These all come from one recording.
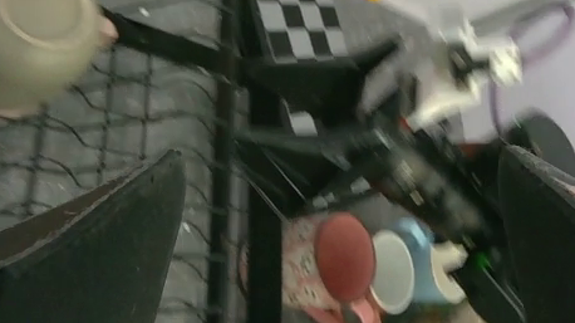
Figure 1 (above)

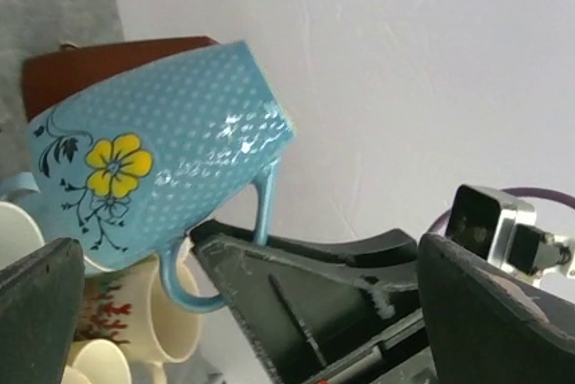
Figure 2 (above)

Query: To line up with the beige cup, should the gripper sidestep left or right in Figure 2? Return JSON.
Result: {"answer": "left"}
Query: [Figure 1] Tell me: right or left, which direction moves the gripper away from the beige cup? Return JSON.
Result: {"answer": "right"}
